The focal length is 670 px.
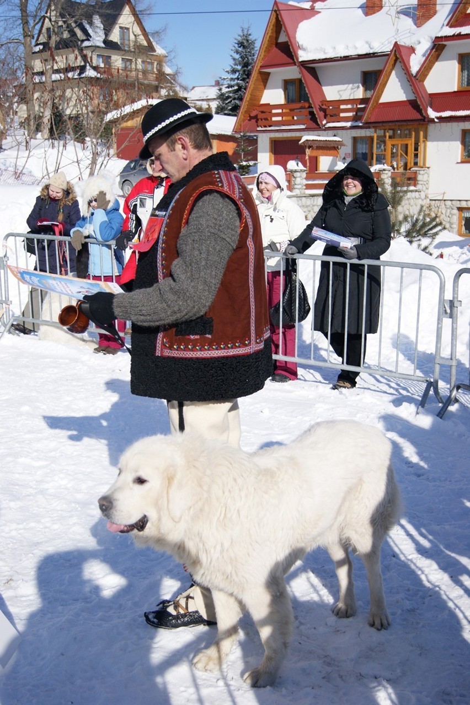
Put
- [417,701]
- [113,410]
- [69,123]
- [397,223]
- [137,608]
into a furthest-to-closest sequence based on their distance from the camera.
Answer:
[69,123] → [397,223] → [113,410] → [137,608] → [417,701]

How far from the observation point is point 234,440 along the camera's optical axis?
3.19m

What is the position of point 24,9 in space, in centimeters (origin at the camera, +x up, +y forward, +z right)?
(1352, 2639, -829)

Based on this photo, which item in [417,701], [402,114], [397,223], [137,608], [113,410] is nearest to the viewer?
[417,701]

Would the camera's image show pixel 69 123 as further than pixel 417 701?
Yes

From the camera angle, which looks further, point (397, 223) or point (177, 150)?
point (397, 223)

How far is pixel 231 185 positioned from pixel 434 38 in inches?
1101

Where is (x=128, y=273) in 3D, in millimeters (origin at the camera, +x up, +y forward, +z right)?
(374, 3170, -505)

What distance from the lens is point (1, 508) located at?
13.5 ft

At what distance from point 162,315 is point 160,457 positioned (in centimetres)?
54

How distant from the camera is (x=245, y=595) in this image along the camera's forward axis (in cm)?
254

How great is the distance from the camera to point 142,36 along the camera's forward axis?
140 ft

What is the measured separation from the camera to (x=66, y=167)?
929 inches

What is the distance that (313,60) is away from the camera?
30047 millimetres

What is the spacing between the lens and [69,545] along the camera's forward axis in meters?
3.69

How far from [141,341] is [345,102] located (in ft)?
98.6

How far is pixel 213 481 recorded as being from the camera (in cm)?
251

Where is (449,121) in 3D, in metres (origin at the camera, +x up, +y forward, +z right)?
(9.29, 26.92, 8.61)

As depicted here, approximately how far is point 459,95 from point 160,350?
27.8 m

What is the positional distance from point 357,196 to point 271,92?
28697 millimetres

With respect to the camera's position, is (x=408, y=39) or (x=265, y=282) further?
(x=408, y=39)

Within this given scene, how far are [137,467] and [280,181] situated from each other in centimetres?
488

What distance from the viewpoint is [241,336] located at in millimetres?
2727
